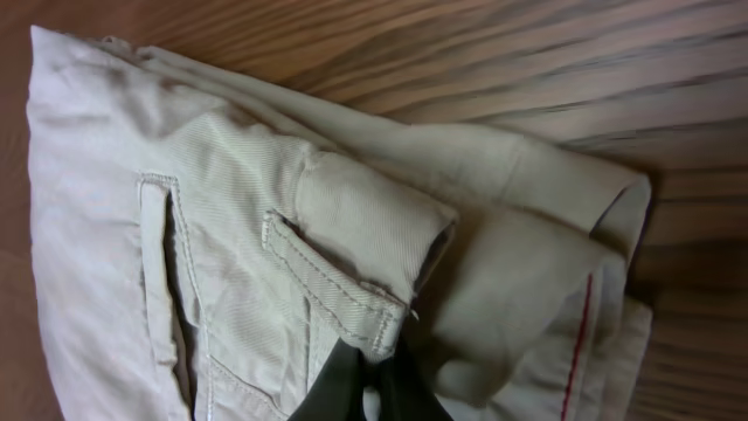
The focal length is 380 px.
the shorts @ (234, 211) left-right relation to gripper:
left
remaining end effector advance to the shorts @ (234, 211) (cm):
4.7
